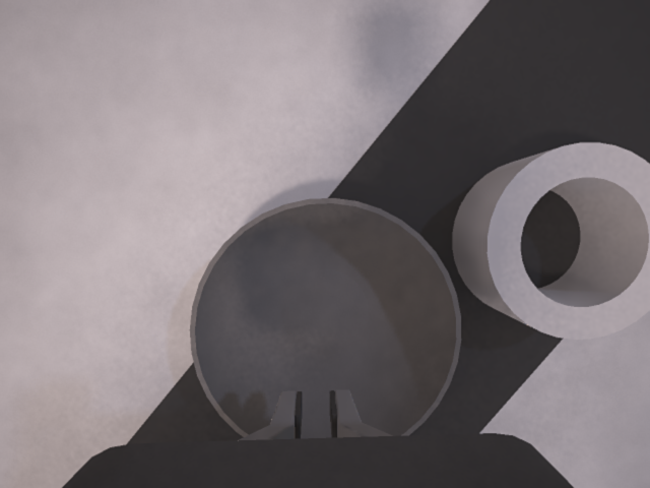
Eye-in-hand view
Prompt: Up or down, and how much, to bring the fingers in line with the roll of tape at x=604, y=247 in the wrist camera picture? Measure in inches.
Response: 2.5 inches up

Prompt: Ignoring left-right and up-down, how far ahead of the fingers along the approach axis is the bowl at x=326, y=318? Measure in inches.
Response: ~3.5 inches

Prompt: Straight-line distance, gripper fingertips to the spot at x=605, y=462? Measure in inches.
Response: ~10.6 inches

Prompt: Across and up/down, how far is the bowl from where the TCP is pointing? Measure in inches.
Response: 0.3 inches to the right, 0.4 inches up

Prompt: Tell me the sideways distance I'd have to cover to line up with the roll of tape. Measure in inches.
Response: 7.7 inches to the right

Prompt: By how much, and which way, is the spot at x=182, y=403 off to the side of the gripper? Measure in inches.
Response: 3.9 inches to the left

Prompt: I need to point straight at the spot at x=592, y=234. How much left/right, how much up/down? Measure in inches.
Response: 7.7 inches to the right, 2.8 inches up

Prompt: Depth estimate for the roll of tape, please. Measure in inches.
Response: ~8.3 inches

